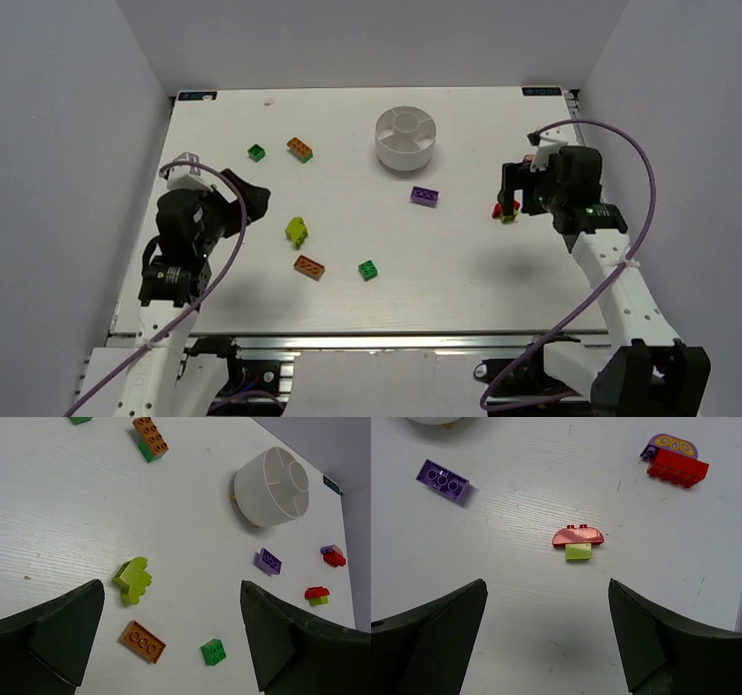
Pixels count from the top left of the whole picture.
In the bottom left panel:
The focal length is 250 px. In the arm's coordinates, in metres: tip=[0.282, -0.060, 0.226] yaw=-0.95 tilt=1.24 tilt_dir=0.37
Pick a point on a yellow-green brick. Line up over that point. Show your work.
Yellow-green brick: at (131, 580)
Going straight down, the gripper lands at: (81, 608)
Offset right in the picture ~ 0.053 m
Offset up in the picture ~ 0.037 m
Picture right, in the arm's axes = (cos(yaw), sin(yaw)) = (cos(-0.95), sin(-0.95)) = (0.582, -0.813)
Picture up, in the arm's axes = (-sin(yaw), cos(yaw)) = (0.813, 0.582)
Move = offset right * picture right + offset up * picture up = 0.053 * (0.582, -0.813) + 0.037 * (0.813, 0.582) = (0.061, -0.022) m
New position = tip + move = (0.282, -0.060) + (0.061, -0.022) = (0.343, -0.082) m
Length of the move = sqrt(0.061**2 + (-0.022)**2) = 0.065 m
Already lined up (within 0.02 m)? 0.065 >= 0.02, so no
